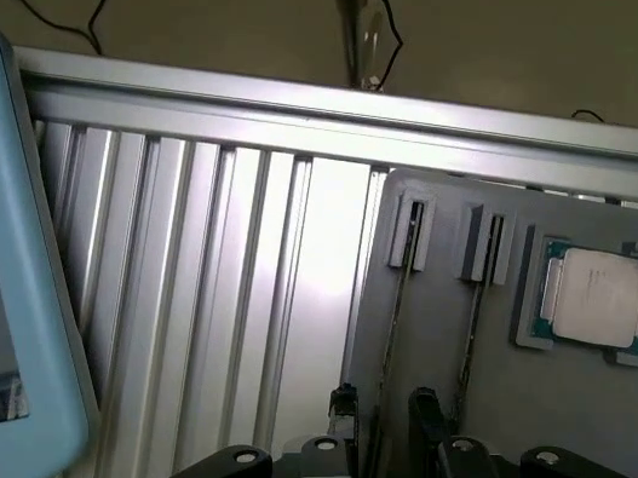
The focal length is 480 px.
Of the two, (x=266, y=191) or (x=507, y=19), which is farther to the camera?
(x=507, y=19)

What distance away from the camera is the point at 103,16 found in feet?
3.731

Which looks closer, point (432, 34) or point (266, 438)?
point (266, 438)

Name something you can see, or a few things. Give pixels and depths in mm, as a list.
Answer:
- ram (389, 318): 230 mm
- processor (596, 295): 209 mm

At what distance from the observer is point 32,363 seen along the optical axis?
8.15 inches

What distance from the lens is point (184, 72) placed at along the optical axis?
0.821ft

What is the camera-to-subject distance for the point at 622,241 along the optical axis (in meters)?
0.219

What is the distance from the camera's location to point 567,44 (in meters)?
1.052

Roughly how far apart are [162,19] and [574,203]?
112.9 cm

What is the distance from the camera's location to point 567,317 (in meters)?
0.209

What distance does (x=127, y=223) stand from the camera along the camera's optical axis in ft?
0.813

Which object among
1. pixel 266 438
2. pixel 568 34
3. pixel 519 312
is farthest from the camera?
pixel 568 34

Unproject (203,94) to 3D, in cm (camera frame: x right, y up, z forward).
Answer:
(-5.8, 7.3, 24.9)

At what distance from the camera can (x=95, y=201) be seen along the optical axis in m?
0.249

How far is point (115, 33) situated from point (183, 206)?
106.9cm

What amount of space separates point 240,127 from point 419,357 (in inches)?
5.73

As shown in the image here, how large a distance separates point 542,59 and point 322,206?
1026mm

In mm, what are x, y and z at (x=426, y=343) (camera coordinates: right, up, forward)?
(52, -51, 227)
